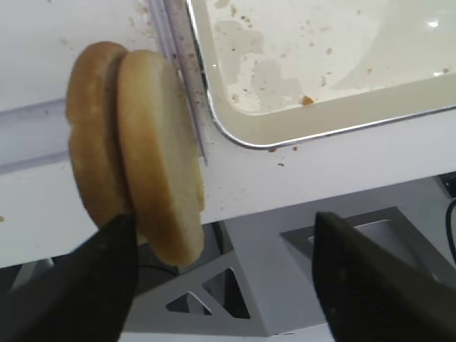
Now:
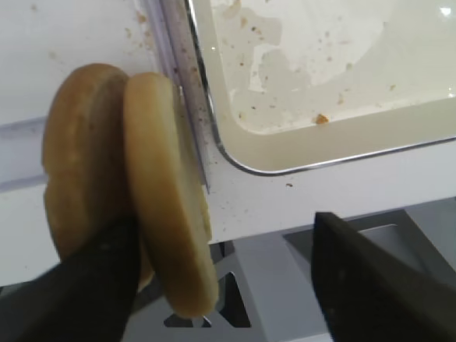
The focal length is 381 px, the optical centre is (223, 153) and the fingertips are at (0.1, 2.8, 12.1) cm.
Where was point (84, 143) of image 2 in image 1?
[102, 100]
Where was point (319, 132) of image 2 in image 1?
[306, 112]
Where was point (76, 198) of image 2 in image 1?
[99, 143]
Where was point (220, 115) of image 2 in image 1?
[215, 97]
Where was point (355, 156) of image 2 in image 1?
[340, 130]
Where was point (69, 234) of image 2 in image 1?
[92, 175]
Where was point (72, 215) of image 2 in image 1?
[94, 156]
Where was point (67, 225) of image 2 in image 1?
[90, 167]
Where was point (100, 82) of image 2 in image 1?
[112, 55]
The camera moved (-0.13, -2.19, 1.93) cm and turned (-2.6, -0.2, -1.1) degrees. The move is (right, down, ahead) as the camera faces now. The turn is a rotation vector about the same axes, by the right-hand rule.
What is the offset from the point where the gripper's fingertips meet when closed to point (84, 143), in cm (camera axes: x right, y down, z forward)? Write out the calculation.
Same point in image 1: (102, 100)
Lens distortion: small
With the camera's turn undone = (102, 100) rotated by (2.6, 0.2, 1.1) degrees = (104, 80)
Shift in y = 80 − 143 = -63 px
Pixels from centre = 80 − 153 = -73 px
Depth = (focal length × move down − pixels from centre × move ahead) ÷ shift = (381 × (-2.19) − (-73) × 1.93) ÷ (-63) = (-834.39 − (-140.89)) ÷ (-63) = -693.5 ÷ (-63) = 11.0 cm
Right of the camera = (x − centre x) × depth ÷ focal length = (84 − 223) × 11.0 ÷ 381 = -4.0 cm
Down from the camera = (y − centre y) × depth ÷ focal length = (143 − 153) × 11.0 ÷ 381 = -0.3 cm
Offset = (right, down, depth) − fingertips = (-4.0, -0.3, 11.0) − (0.1, 2.8, 12.1) = (-4.1, -3.1, -1.1) cm
Between the fingers? no
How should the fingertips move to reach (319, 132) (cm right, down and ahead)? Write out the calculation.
Same point in image 1: (306, 112)
Lens distortion: small
With the camera's turn undone = (306, 112) rotated by (2.6, 0.2, 1.1) degrees = (309, 96)
Shift in y = 96 − 132 = -36 px
Pixels from centre = 96 − 153 = -57 px
Depth = (focal length × move down − pixels from centre × move ahead) ÷ shift = (381 × (-2.19) − (-57) × 1.93) ÷ (-36) = (-834.39 − (-110.01)) ÷ (-36) = -724.38 ÷ (-36) = 20.1 cm
Right of the camera = (x − centre x) × depth ÷ focal length = (319 − 223) × 20.1 ÷ 381 = 5.1 cm
Down from the camera = (y − centre y) × depth ÷ focal length = (132 − 153) × 20.1 ÷ 381 = -1.1 cm
Offset = (right, down, depth) − fingertips = (5.1, -1.1, 20.1) − (0.1, 2.8, 12.1) = (5.0, -3.9, 8.0) cm
Between the fingers? no
